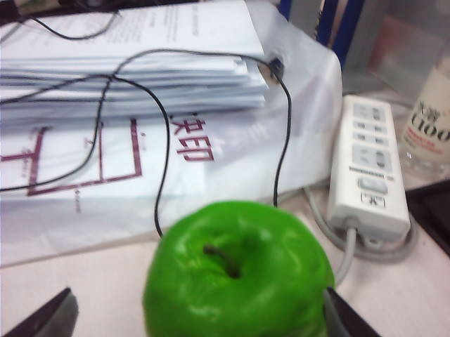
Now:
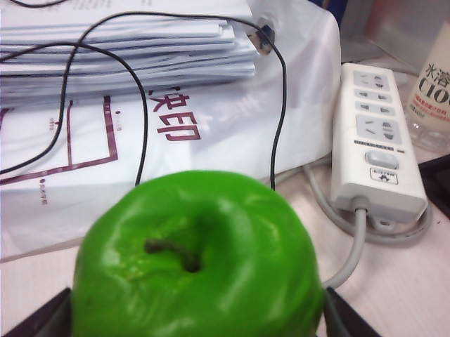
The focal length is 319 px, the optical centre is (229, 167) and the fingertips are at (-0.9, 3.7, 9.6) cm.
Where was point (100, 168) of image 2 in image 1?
[126, 182]
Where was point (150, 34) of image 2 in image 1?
[174, 68]
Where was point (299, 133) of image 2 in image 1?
[301, 158]
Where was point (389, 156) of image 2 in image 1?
[379, 183]
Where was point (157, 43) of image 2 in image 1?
[180, 77]
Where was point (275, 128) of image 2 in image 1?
[280, 153]
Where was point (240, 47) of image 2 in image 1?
[252, 81]
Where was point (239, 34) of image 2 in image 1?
[251, 68]
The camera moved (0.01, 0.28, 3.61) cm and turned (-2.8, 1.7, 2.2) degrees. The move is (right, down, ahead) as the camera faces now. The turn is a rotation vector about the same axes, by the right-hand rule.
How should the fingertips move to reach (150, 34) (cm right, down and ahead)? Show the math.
In image 1: (174, 68)
Lens distortion: small
Corrected for the turn = (174, 68) rotated by (2.8, -1.7, -2.2) degrees = (159, 52)
Disparity in y = 52 - 34 = 18 px
Pixels from centre = 52 - 167 = -115 px
Depth = (focal length * move down - pixels from centre * move ahead) / disparity = (319 * 0.28 - (-115) * 3.61) / 18 = (89.32 - (-415.15)) / 18 = 504.47 / 18 = 28.0 cm
Right of the camera = (x - centre x) * depth / focal length = (150 - 229) * 28.0 / 319 = -6.9 cm
Down from the camera = (y - centre y) * depth / focal length = (34 - 167) * 28.0 / 319 = -11.7 cm
Offset = (right, down, depth) - fingertips = (-6.9, -11.7, 28.0) - (-0.9, 3.7, 9.6) = (-6.0, -15.4, 18.4) cm
If I closed now, would that point be between the fingertips? no
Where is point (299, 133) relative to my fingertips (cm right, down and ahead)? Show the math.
In image 1: (301, 158)
Lens distortion: small
Corrected for the turn = (301, 158) rotated by (2.8, -1.7, -2.2) degrees = (291, 140)
Disparity in x = 291 - 299 = -8 px, too small to triangulate
Depth by eye ~ 25.5 cm
Right of the camera = (x - centre x) * depth / focal length = (299 - 229) * 25.5 / 319 = 5.6 cm
Down from the camera = (y - centre y) * depth / focal length = (133 - 167) * 25.5 / 319 = -2.7 cm
Offset = (right, down, depth) - fingertips = (5.6, -2.7, 25.5) - (-0.9, 3.7, 9.6) = (6.5, -6.4, 15.9) cm
If I closed now, would that point be between the fingertips? no
